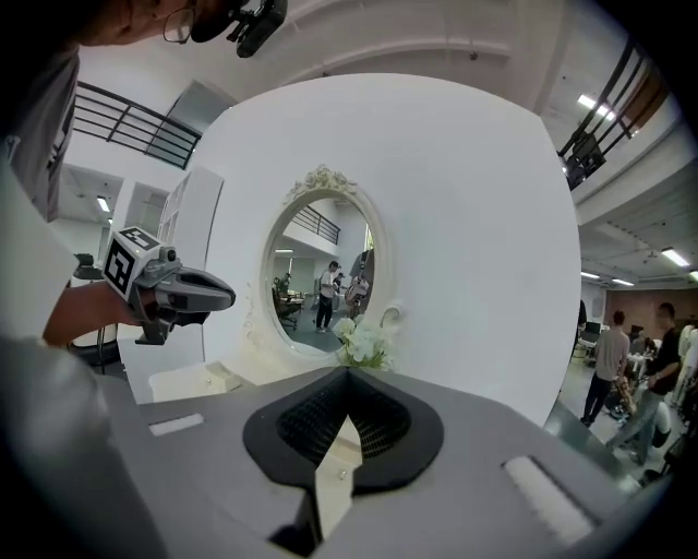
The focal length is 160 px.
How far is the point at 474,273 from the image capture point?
1.167ft

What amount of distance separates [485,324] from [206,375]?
35.34 inches

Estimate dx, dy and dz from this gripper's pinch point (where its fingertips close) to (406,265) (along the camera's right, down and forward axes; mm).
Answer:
(155, -96, 306)

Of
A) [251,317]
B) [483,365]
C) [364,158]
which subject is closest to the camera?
[483,365]

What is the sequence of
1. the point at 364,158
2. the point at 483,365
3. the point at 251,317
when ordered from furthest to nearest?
the point at 251,317
the point at 364,158
the point at 483,365

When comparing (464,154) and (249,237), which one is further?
(249,237)

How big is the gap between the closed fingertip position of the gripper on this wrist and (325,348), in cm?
44.1

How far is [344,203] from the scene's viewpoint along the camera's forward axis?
498 mm

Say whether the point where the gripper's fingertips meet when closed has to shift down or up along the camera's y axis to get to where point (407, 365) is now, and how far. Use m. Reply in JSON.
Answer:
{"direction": "down", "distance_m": 0.173}

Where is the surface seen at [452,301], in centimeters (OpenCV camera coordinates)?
(25.7, 4.9, 37.1)

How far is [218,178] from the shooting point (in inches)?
35.00

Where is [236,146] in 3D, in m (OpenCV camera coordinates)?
(-0.885, -1.060, 0.917)

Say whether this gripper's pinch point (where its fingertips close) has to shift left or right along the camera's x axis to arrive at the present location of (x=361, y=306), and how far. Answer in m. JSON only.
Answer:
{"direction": "right", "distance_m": 0.042}

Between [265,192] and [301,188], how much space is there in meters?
0.267

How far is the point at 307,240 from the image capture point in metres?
0.561

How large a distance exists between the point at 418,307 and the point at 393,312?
66mm

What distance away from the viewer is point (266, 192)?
0.651 m

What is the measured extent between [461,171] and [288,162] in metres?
0.676

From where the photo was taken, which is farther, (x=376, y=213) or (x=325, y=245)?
(x=325, y=245)

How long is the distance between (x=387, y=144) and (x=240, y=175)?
2.939ft

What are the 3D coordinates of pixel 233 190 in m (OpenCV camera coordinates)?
(-0.706, -0.562, 0.811)

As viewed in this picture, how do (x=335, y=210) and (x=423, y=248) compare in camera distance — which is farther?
(x=335, y=210)

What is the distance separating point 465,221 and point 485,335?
302 mm

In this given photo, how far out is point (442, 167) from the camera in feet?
1.273

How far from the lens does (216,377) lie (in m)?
0.436

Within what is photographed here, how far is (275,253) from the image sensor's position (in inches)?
24.38

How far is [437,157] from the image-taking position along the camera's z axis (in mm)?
392
